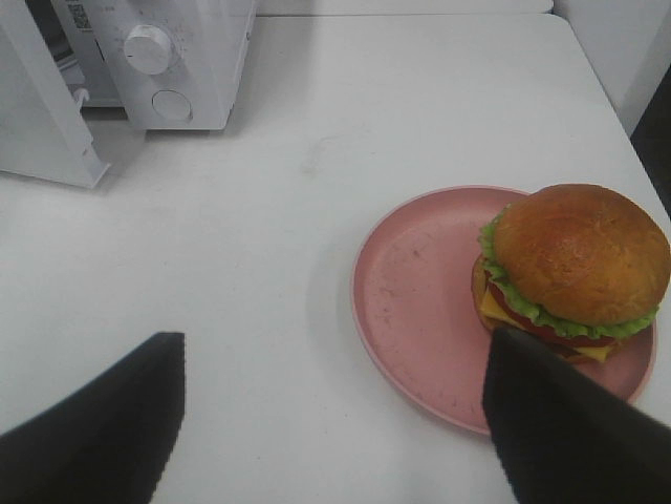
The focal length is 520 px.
[INFO] lens-to-burger at pixel [574, 271] distance: 11.8 in
[INFO] more distant of the pink dish at pixel [419, 303] / the spot at [448, 183]: The spot at [448, 183]
[INFO] sensor-to-spot at [445, 20] distance: 26.3 in
[INFO] the spot at [109, 91] distance to camera: 19.2 in
[INFO] closest to lens, the spot at [381, 358] or the spot at [20, 236]: The spot at [381, 358]
[INFO] measured depth of the spot at [527, 329]: 13.1 in
[INFO] the spot at [462, 302] depth value: 15.7 in
